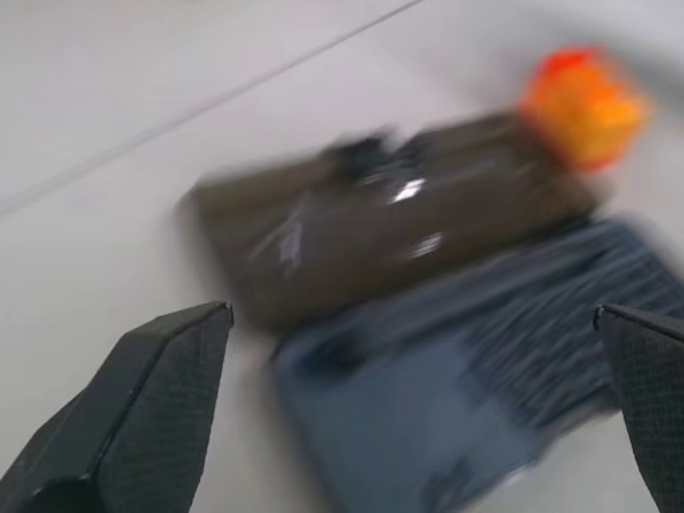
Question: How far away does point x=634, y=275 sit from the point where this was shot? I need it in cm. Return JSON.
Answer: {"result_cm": 23.2}

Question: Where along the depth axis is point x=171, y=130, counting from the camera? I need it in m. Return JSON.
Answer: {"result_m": 0.273}

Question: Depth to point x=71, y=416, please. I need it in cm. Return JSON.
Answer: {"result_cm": 6.3}

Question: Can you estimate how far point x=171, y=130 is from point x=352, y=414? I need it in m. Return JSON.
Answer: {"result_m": 0.174}

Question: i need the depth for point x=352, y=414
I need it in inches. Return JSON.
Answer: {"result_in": 7.1}

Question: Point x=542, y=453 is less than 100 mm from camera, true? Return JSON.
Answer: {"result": false}

